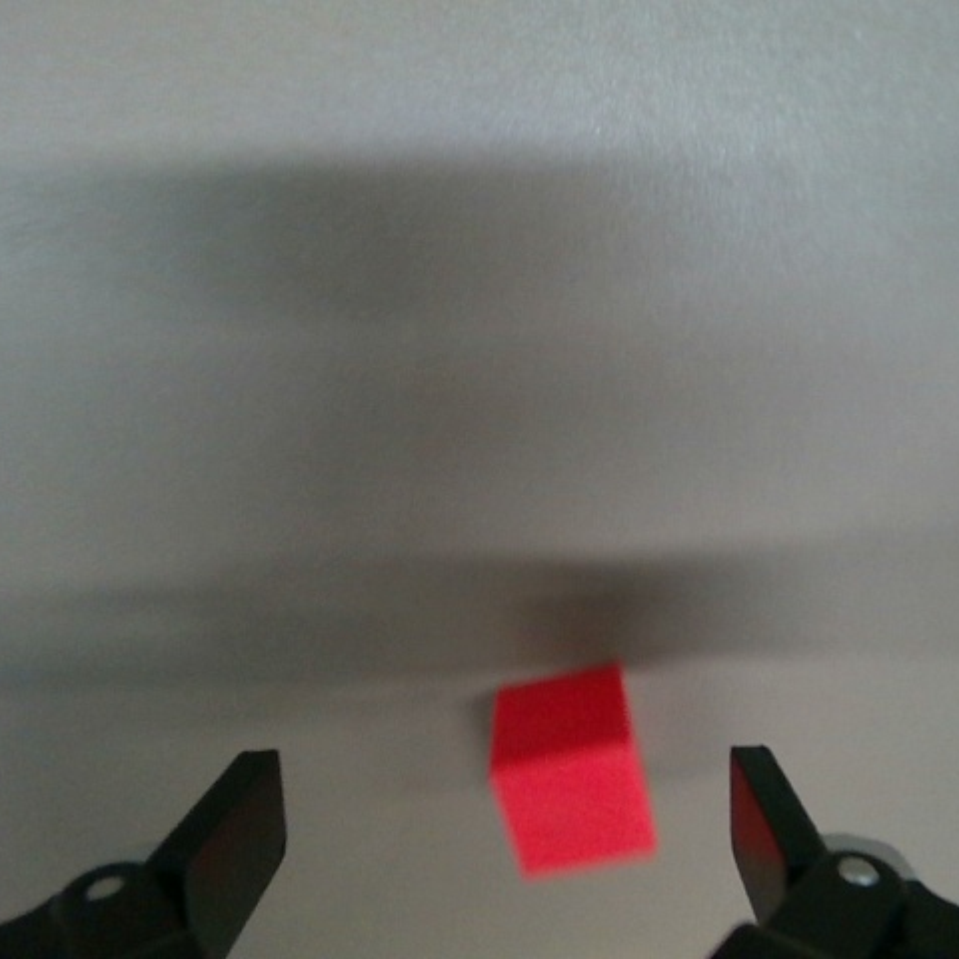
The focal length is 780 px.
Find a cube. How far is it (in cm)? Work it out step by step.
Position in the image: (574, 770)
Edges: (546, 679), (586, 866)
Size in the image = sqrt((586 - 546)^2 + (866 - 679)^2) = 191 px
True size: about 4.7 cm
Depth = focal length * true size / size in the image = 780 * 4.7 / 191 = 19.2 cm
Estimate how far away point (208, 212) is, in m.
0.167
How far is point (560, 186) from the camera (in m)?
0.166
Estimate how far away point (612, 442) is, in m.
0.186
